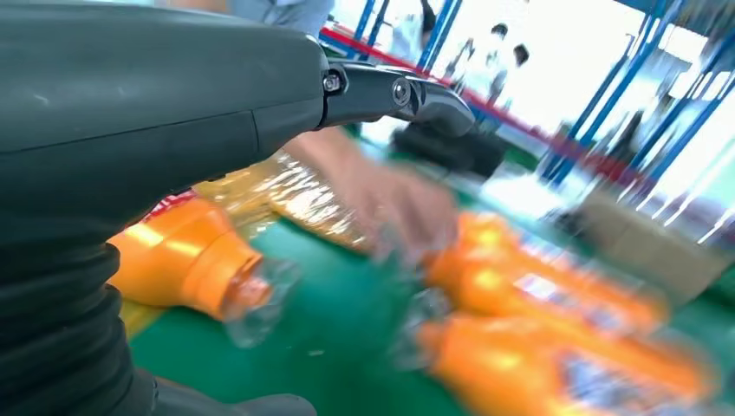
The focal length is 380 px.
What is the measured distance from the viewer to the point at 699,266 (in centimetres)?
81.2

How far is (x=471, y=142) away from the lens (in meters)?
0.962
